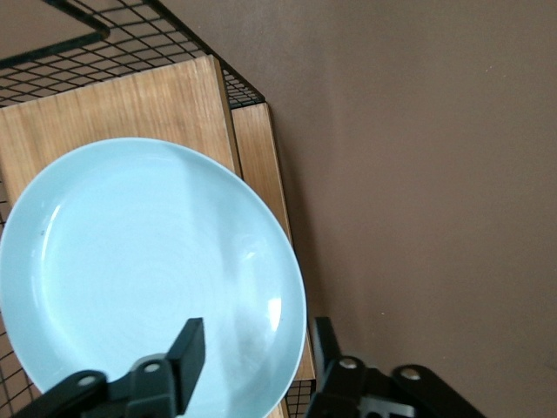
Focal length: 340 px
- In terms of distance to the camera, which is greater: the spot at <132, 205> or the spot at <524, 22>?
= spot at <524, 22>
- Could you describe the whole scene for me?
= A glossy light blue plate fills much of the left side, with wooden boards and a black wire mesh structure behind it. The right side is mostly a plain brownish surface. Black gripper parts with visible screws reach in from the bottom.
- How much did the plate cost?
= I can't tell its price from the photo.
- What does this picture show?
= It shows a round, light blue plate in front of wooden boards and black wire mesh, with black gripper fingers at the bottom edge.
- Compute the depth of the spot at <198, 284> in camera coordinates. (in mm) A rough figure will do. Just the number.
= 188
- Report the depth value at the plate at <148, 271>. (in mm) A rough figure will do. Just the number.
= 190
- How far is the plate at <148, 271> away from the spot at <524, 22> (mm)? A rough figure will do. Just the number.
= 363
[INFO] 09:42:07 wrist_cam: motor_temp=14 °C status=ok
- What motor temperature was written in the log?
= 14 °C
